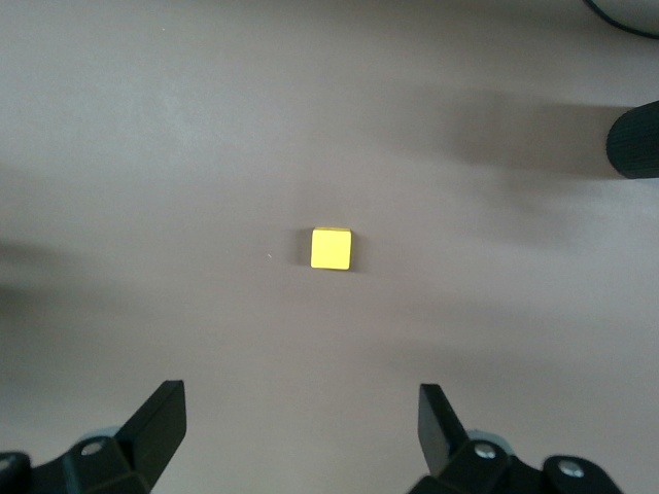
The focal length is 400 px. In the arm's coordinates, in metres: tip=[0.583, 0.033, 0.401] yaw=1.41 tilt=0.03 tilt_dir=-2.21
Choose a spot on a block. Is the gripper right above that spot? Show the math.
Block: at (331, 250)
Where the gripper would land: (329, 267)
Gap right in the image ≈ 0.003 m
Gap up in the image ≈ 0.022 m
Image right, in the arm's axes = (cos(yaw), sin(yaw)) = (cos(1.41), sin(1.41)) = (0.160, 0.987)
Image up, in the arm's axes = (-sin(yaw), cos(yaw)) = (-0.987, 0.160)
Move = gap right × image right + gap up × image up = 0.003 × (0.160, 0.987) + 0.022 × (-0.987, 0.160) = (-0.021, 0.006) m
Goal = tip + move = (0.583, 0.033) + (-0.021, 0.006) = (0.562, 0.039) m
Length of the move = √((-0.021)² + 0.006²) = 0.022 m
Lined up (within 0.02 m)? 0.022 ≥ 0.02, so no
